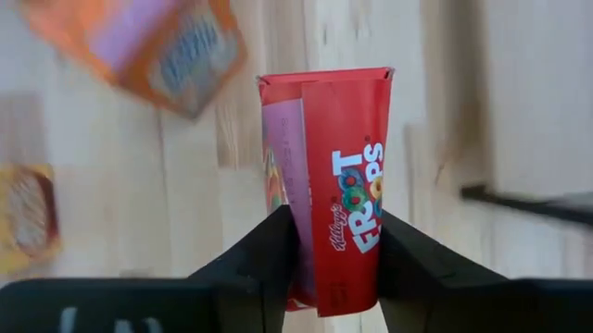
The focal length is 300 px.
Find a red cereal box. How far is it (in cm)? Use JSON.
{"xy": [324, 106], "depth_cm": 7.2}
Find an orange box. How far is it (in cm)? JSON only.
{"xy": [161, 46], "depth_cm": 14.3}
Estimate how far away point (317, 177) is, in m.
0.075
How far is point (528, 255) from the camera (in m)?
0.237
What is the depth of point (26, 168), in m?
0.240
